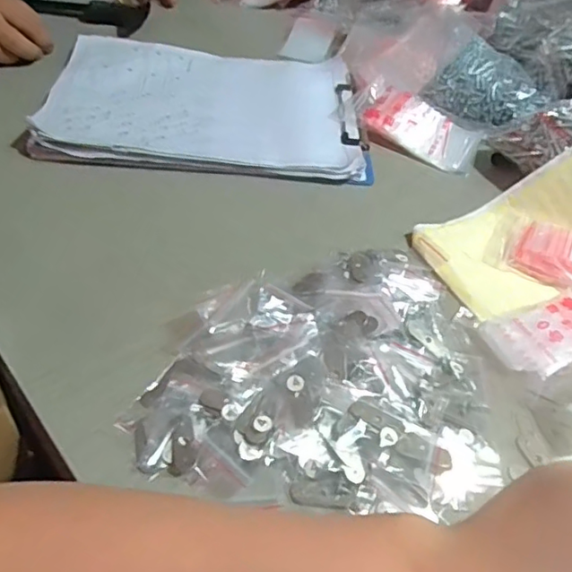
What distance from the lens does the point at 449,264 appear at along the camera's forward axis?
1.464 feet

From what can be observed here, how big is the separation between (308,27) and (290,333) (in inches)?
18.81

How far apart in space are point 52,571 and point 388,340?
230mm

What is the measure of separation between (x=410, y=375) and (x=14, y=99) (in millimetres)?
492

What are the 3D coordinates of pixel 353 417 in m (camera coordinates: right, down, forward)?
(0.039, 0.075, 0.336)

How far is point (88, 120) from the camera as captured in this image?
20.36 inches

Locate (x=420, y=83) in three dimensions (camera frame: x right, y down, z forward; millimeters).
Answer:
(135, -204, 574)

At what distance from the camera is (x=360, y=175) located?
51.6 cm

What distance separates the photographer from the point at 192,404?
0.345 meters

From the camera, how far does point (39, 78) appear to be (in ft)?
1.971

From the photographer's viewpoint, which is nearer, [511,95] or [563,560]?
[563,560]

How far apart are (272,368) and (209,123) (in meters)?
0.289

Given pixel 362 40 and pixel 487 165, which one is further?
pixel 362 40

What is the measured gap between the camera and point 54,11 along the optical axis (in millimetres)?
641

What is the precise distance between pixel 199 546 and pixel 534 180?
402 millimetres

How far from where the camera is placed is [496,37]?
2.001 ft

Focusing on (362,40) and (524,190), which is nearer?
(524,190)

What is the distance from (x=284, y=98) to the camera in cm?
59.0

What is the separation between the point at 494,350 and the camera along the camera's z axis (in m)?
0.396

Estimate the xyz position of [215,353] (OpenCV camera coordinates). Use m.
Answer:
(-0.043, 0.041, 0.361)

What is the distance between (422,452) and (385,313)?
0.101 meters

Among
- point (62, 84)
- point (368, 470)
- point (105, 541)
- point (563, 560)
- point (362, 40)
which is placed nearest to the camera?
point (563, 560)

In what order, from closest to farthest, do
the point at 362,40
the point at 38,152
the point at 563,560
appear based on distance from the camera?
the point at 563,560, the point at 38,152, the point at 362,40
